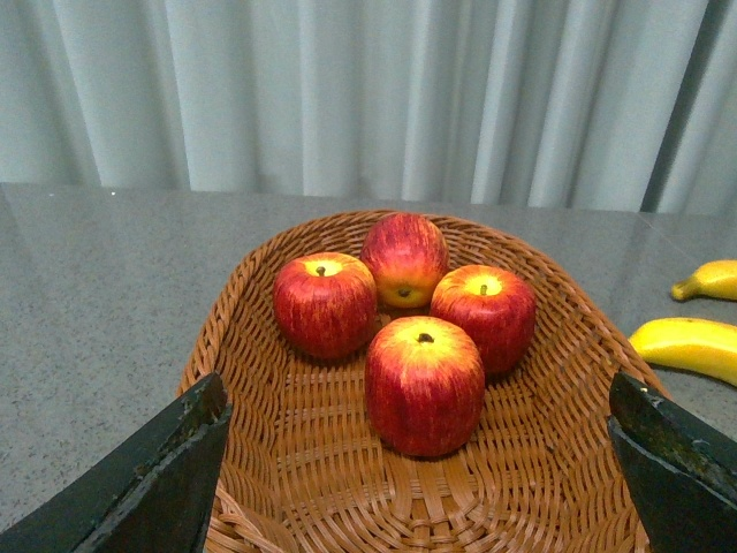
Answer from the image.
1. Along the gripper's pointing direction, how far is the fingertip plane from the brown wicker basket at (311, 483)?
approx. 7.8 cm
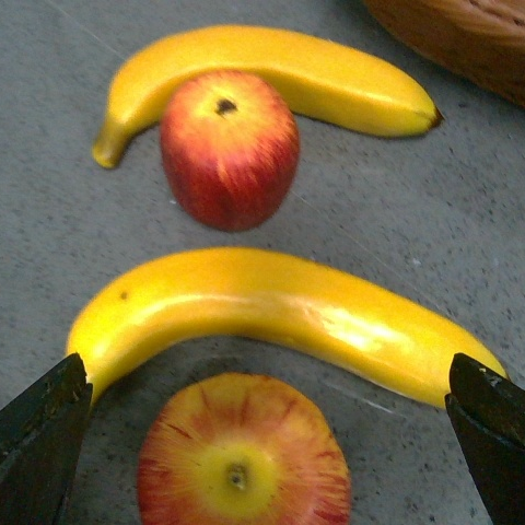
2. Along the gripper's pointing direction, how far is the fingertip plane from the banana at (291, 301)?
approx. 7.1 cm
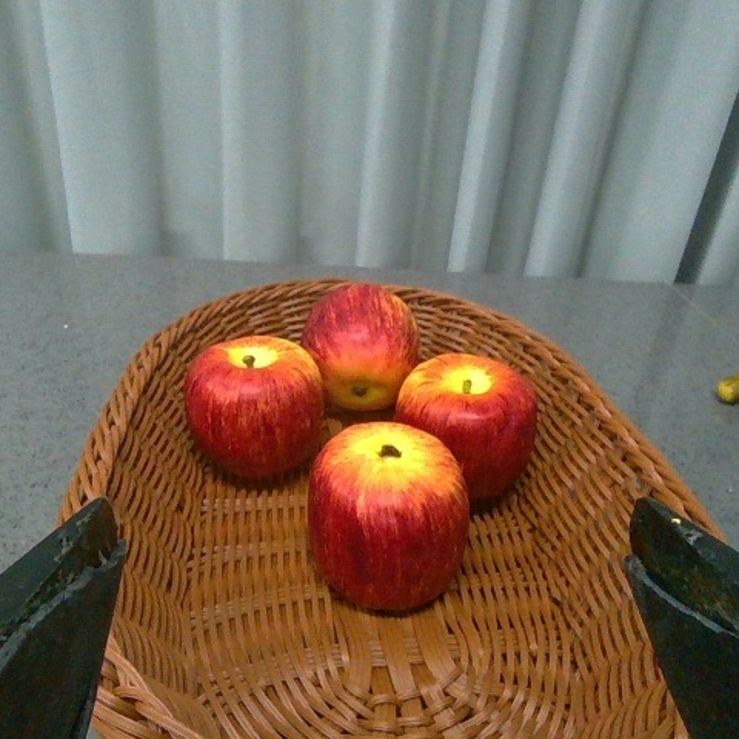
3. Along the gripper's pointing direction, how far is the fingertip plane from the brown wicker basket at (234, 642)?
approx. 7.8 cm
